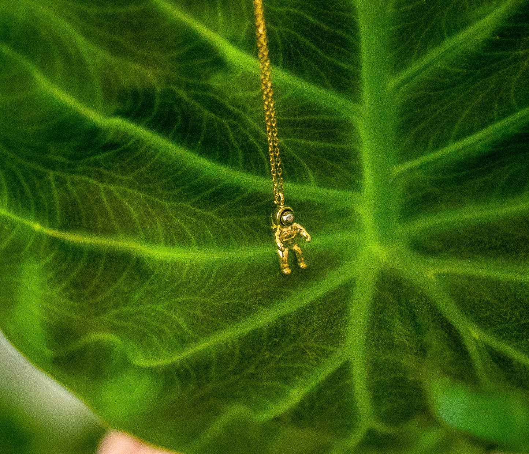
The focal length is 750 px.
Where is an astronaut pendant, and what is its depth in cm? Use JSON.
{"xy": [287, 237], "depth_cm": 21.7}
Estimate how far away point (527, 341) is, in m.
0.21
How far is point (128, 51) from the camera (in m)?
0.19
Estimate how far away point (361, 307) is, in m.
0.22
